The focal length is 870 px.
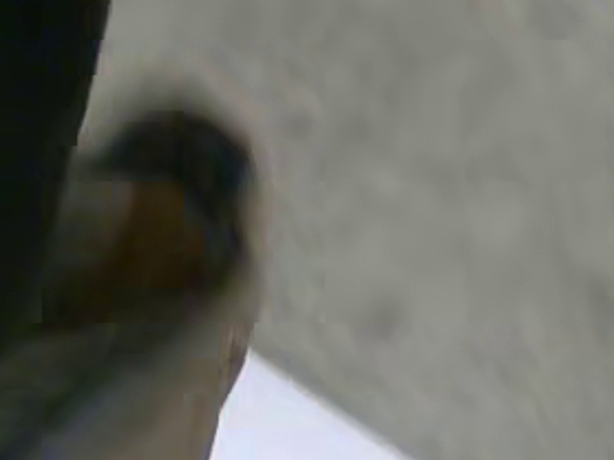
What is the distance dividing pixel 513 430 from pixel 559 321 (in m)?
0.077

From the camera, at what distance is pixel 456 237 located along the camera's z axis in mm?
553

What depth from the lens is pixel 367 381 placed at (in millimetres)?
580

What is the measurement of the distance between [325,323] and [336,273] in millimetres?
35

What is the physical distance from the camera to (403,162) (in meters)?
0.566

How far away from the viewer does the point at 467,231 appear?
21.64 inches

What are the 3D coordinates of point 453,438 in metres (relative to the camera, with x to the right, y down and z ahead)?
(0.096, 0.136, 0.556)

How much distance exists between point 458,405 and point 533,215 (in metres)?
0.133

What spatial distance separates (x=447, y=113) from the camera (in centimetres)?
55.3

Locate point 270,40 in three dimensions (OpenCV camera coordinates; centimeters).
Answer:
(-2.2, -12.6, 60.2)

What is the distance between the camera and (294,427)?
52.7cm

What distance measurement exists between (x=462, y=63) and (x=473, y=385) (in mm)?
206

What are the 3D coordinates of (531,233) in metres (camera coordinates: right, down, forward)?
(0.140, 0.002, 0.532)

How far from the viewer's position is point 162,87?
63.7 centimetres

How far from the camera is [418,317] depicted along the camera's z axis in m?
0.564

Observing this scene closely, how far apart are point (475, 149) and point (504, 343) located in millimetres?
125

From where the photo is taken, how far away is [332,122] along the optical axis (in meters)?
0.585
